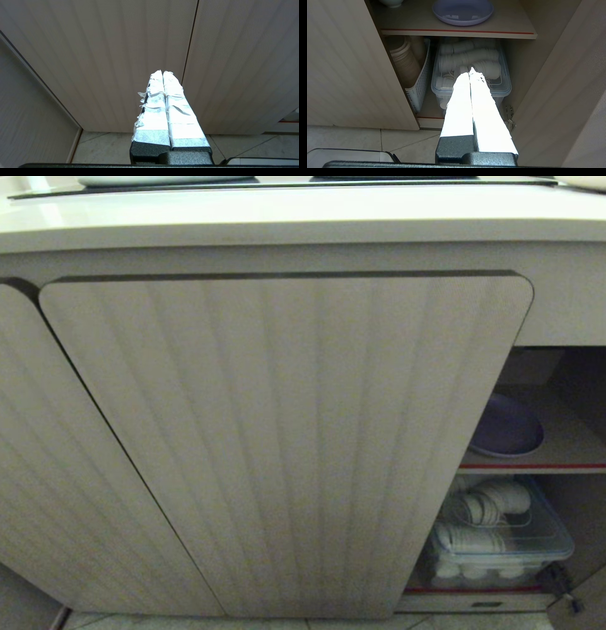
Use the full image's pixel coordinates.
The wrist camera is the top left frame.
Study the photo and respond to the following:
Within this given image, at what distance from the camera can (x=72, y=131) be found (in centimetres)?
71.6

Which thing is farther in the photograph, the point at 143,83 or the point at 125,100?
the point at 125,100

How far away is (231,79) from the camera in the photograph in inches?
16.61

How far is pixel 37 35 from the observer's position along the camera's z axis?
0.34 meters

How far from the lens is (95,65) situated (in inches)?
15.70

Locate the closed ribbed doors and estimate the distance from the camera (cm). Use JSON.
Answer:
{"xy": [116, 58], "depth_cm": 37.7}

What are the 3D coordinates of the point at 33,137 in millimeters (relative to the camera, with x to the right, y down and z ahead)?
(-377, 168, 489)

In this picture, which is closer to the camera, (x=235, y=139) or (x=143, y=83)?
(x=143, y=83)

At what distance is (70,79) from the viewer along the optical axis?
0.45 m

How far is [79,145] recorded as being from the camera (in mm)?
739

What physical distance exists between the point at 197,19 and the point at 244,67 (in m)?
0.19

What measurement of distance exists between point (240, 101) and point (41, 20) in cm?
58.4

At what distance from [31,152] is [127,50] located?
0.46m

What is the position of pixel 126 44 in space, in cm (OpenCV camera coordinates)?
(-5.4, -9.4, 34.5)

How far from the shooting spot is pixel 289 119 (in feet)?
2.28

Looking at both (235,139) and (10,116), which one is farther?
(235,139)

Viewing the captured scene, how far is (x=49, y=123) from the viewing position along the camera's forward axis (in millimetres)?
563

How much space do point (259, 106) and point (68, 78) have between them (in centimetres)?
63.3
